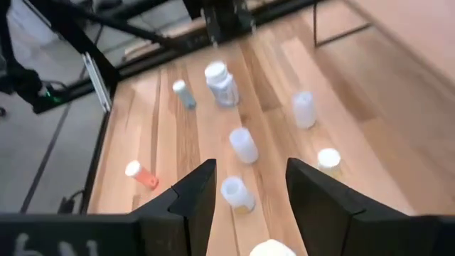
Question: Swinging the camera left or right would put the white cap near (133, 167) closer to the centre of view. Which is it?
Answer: left

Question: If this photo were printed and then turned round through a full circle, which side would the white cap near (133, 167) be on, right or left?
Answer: left

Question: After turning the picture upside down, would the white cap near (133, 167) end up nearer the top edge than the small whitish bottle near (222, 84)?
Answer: yes

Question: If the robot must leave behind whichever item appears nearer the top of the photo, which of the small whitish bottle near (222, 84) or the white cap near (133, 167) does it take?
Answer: the white cap

